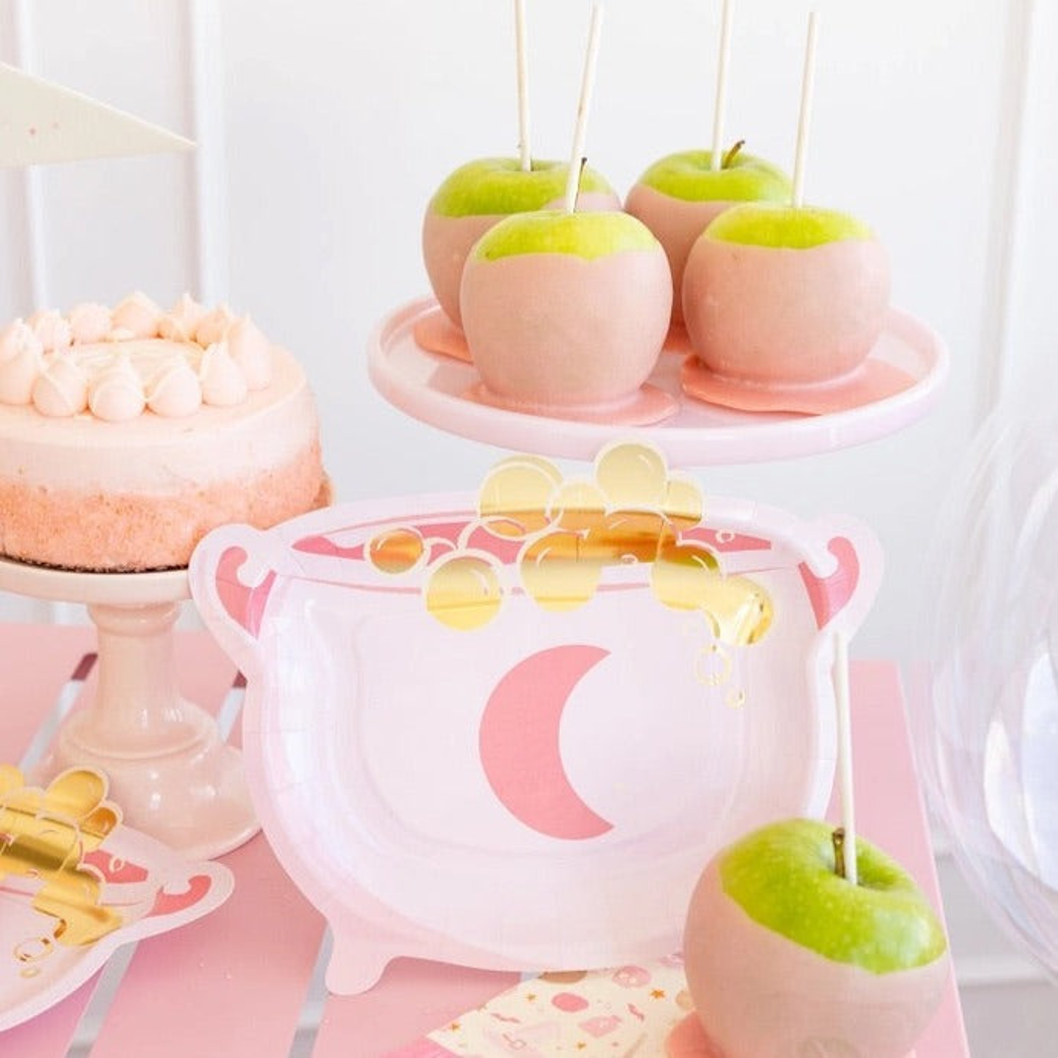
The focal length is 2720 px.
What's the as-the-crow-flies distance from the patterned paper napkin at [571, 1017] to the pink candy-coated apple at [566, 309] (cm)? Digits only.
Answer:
24.5
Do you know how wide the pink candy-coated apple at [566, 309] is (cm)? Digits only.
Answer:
7.4
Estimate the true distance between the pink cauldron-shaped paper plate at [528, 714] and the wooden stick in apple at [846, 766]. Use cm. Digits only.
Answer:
15.2
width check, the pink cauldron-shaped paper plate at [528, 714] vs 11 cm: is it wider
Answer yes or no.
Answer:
Yes
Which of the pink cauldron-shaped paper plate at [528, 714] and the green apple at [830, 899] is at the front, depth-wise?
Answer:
green apple
